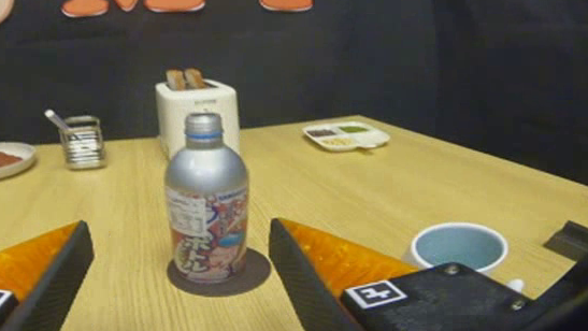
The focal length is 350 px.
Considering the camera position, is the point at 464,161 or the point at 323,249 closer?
the point at 323,249

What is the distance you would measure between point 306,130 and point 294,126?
0.087 meters

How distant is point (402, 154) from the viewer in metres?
0.600

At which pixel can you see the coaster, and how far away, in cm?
[260,270], 29.6 cm

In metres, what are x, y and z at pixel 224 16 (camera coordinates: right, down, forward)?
(-0.135, -0.363, 0.680)

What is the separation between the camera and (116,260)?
0.284 metres

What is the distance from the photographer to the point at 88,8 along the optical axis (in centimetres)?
56.0

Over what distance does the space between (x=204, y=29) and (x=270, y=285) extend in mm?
618

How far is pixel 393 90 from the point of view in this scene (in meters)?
0.915

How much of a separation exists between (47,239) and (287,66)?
0.738m

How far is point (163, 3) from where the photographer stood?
2.035 feet

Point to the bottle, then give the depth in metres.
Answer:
[206,201], 0.230 metres

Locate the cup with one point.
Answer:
(458,247)

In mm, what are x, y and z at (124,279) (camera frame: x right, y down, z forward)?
(-131, 117, 260)

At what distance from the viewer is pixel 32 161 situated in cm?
47.9

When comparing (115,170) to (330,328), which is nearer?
(330,328)

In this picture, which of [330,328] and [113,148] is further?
[113,148]

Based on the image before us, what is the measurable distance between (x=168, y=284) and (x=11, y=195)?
1.023 ft

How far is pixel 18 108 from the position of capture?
581 millimetres

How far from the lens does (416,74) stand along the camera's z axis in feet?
3.041
